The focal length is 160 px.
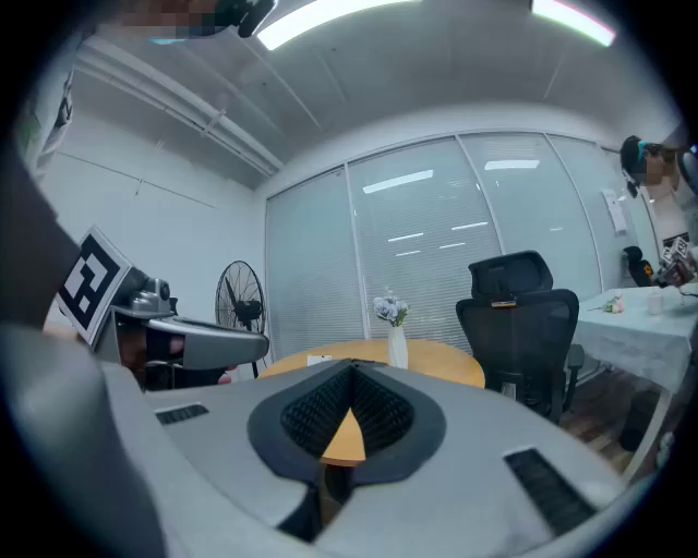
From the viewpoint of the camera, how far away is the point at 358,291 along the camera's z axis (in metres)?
1.317

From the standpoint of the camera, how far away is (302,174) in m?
1.665

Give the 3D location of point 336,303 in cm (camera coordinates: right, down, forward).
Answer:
(-11.4, 23.6, 138.1)

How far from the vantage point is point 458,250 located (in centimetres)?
105.4

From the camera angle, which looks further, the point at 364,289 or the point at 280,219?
the point at 280,219

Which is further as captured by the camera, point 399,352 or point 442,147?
point 442,147

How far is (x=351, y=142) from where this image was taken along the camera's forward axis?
58.23 inches

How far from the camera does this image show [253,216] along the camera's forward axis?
187.5cm

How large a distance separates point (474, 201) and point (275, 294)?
2.014 m

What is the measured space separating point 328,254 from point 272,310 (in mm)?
883

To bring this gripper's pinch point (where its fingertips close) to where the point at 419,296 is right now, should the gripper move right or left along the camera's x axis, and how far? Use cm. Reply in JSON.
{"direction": "right", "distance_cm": 51.3}

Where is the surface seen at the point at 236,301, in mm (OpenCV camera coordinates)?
(-900, 203, 1142)

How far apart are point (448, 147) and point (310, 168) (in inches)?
56.26

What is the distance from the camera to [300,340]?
4.898 ft

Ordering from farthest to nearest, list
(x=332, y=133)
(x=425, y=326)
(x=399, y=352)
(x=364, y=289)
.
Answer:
(x=332, y=133) > (x=364, y=289) > (x=425, y=326) > (x=399, y=352)

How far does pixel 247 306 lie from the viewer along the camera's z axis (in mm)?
1144

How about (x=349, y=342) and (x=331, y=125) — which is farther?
(x=331, y=125)

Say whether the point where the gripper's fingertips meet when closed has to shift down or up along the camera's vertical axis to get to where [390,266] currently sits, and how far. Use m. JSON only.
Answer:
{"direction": "up", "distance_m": 0.125}

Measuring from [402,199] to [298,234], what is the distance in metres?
1.039

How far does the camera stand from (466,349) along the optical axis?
3.210ft

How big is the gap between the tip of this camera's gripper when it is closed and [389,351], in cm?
53.0

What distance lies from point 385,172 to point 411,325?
1308 mm

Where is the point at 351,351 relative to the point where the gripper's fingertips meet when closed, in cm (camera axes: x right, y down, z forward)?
(1.8, 41.4, 85.1)

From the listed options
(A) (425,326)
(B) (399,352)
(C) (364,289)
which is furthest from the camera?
(C) (364,289)

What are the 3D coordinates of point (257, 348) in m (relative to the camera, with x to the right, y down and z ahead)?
(-0.085, 0.067, 0.134)

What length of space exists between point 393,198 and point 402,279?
675 millimetres

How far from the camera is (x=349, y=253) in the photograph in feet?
4.503
